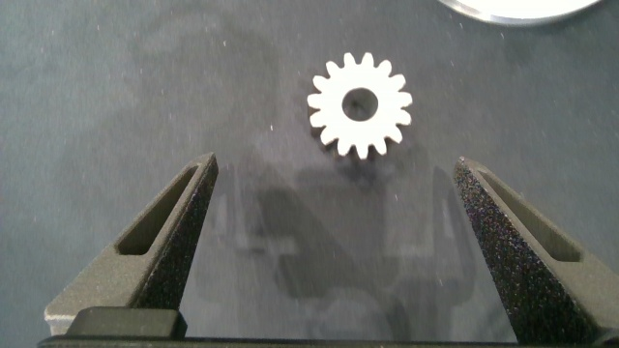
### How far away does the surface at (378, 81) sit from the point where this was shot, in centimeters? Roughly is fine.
13 centimeters

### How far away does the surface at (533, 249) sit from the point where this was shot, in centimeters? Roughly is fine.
8 centimeters

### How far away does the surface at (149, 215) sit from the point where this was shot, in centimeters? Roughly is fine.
9 centimeters

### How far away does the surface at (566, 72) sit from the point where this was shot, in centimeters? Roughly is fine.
16 centimeters

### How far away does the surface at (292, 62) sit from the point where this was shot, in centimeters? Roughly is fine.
15 centimeters

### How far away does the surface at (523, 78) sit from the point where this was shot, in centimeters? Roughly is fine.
15 centimeters

